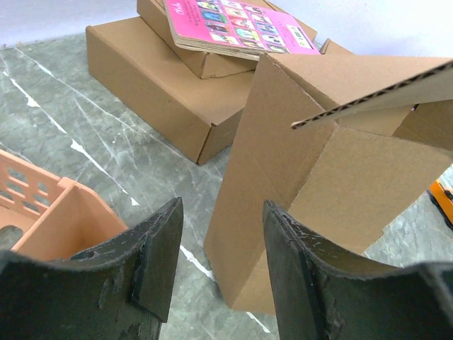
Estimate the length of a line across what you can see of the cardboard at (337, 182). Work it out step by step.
Real size ≈ 10.7 cm
Edges: (231, 151), (409, 204)
Size in the image = √((409 - 231)² + (204 - 151)²) = 186 px
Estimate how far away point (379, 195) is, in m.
0.146
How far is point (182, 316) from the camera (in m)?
0.219
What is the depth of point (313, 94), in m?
0.117
